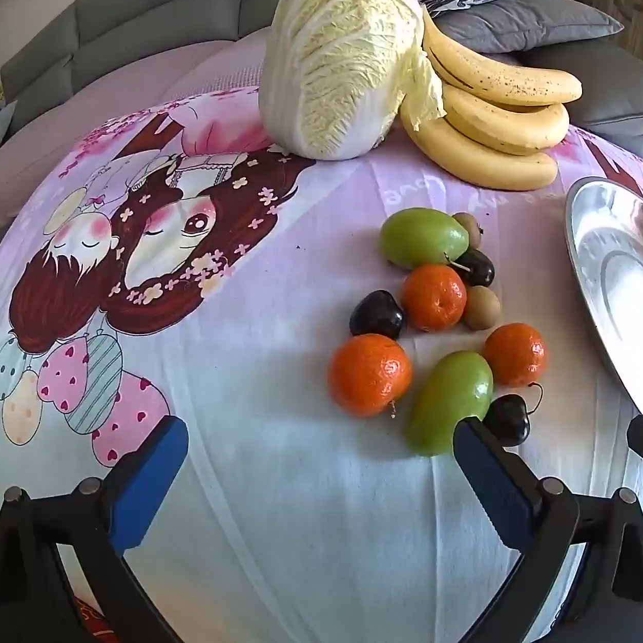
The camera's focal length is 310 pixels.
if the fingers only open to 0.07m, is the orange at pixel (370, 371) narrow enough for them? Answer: Yep
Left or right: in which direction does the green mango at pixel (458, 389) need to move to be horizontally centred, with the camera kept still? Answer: Left
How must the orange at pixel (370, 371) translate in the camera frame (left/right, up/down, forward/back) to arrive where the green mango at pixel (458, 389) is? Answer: 0.042m right, 0.010m down, 0.001m back
